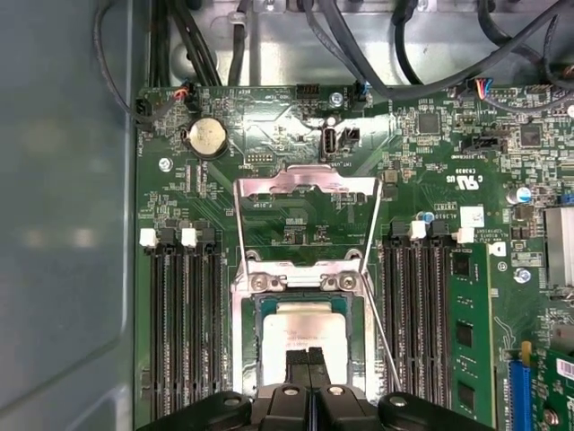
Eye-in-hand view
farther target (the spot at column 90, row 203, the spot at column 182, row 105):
spot at column 182, row 105
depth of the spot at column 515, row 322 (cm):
19.2
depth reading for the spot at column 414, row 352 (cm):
18.7
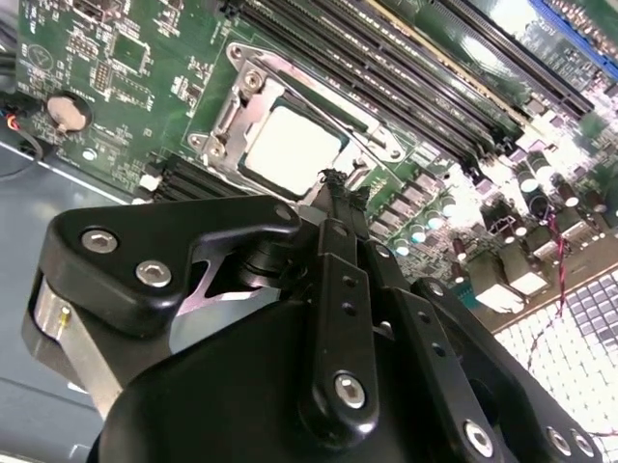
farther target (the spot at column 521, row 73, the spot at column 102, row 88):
spot at column 102, row 88
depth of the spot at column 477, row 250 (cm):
24.1
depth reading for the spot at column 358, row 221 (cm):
13.9
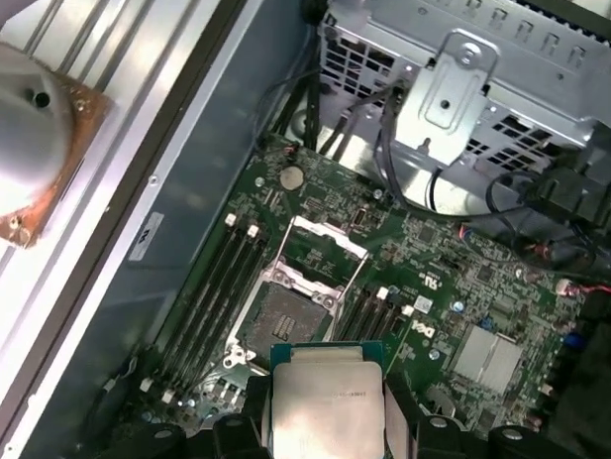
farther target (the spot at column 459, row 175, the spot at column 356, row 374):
spot at column 459, row 175
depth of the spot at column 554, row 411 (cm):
29.8
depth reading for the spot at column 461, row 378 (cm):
31.8
